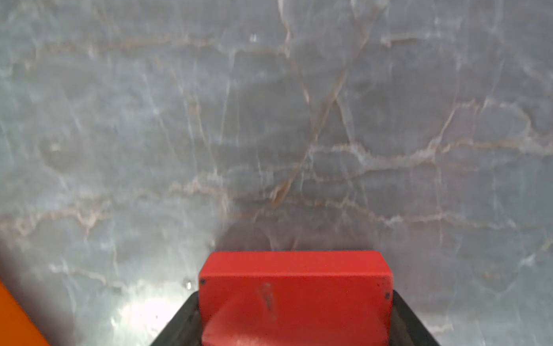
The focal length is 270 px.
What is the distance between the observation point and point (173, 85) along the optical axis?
0.10 metres

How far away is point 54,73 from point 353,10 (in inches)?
4.15

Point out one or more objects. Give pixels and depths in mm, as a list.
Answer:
- small red wooden block [295,281]: 83 mm

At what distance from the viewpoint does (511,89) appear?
0.09 meters

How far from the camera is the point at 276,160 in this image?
9.6cm

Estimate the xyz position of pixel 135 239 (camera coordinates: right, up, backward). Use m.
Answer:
(-0.052, -0.023, -0.105)

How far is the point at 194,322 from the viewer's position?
3.36 inches

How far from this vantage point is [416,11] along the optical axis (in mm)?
85

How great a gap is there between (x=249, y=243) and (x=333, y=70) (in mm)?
66

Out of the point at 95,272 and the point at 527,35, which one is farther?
the point at 95,272

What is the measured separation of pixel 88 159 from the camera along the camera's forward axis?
101 mm

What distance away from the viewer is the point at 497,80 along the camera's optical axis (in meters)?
0.09

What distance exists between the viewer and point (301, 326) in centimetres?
8.5

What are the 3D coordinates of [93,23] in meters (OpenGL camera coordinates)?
(-0.062, 0.048, -0.094)

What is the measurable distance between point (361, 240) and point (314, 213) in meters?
0.02

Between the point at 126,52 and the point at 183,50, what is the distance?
0.064 feet
